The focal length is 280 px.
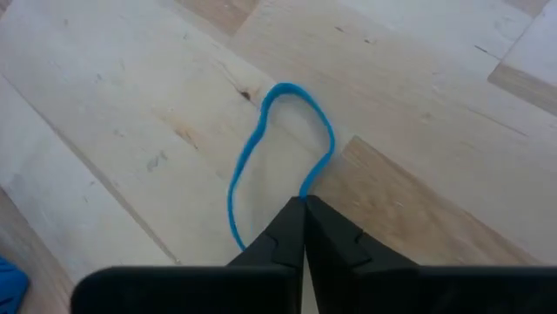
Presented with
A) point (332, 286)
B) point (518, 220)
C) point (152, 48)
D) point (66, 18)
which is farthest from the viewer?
point (66, 18)

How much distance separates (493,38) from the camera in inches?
3.98

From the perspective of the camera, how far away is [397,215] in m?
0.101

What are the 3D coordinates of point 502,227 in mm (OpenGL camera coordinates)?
(73, -22, -92)

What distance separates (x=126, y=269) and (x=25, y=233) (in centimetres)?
16.2

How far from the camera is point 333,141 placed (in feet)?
0.364

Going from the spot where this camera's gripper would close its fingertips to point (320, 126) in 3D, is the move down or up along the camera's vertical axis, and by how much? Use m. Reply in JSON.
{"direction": "up", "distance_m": 0.033}

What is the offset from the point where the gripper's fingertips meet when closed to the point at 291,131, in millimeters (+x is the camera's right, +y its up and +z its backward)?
(-5, 31, -7)

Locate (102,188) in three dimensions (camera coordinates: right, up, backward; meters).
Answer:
(-0.088, -0.014, -0.138)

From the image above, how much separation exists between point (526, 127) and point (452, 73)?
30 millimetres

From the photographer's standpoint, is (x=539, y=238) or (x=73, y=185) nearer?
(x=539, y=238)

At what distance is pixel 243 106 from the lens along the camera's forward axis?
0.124m

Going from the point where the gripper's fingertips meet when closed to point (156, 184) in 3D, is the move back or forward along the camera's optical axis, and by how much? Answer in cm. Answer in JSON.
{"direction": "forward", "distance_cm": 2.0}

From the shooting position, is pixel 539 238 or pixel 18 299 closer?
pixel 539 238

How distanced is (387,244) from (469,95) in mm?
61

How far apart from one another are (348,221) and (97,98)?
14.2 centimetres

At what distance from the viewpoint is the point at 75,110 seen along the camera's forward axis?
150 millimetres

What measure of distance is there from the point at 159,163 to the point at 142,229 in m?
0.031

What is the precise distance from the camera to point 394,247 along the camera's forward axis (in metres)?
0.100

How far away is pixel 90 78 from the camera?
0.151m

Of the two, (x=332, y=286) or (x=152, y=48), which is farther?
(x=152, y=48)

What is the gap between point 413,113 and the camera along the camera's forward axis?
0.105 m

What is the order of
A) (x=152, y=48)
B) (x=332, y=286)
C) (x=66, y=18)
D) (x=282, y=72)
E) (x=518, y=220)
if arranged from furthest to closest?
(x=66, y=18), (x=152, y=48), (x=282, y=72), (x=518, y=220), (x=332, y=286)

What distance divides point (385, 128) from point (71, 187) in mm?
154

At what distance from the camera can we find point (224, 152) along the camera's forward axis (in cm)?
12.3

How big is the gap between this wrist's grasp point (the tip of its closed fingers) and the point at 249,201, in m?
0.024

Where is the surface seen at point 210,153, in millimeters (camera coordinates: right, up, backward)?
(-31, 3, -125)
